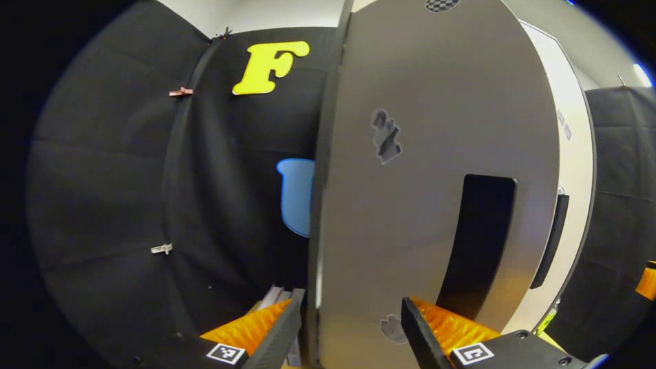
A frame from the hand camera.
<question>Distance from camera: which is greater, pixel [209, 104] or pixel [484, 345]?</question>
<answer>pixel [209, 104]</answer>
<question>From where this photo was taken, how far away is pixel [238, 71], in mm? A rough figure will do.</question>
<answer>784 mm</answer>
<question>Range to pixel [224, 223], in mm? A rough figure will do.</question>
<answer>794 mm</answer>
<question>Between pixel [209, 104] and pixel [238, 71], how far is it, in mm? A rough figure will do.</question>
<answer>203 mm</answer>
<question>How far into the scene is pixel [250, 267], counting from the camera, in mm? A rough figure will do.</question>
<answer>809 mm</answer>
